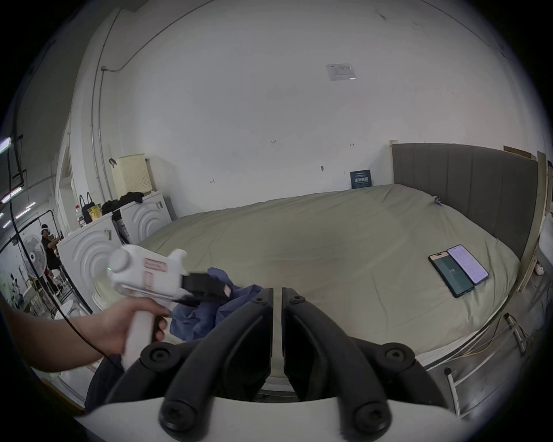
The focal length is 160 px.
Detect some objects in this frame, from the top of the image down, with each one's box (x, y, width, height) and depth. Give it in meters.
- dark blue box: [350, 170, 22, 19], 1.185 m
- white washing machine: [117, 191, 55, 53], 1.108 m

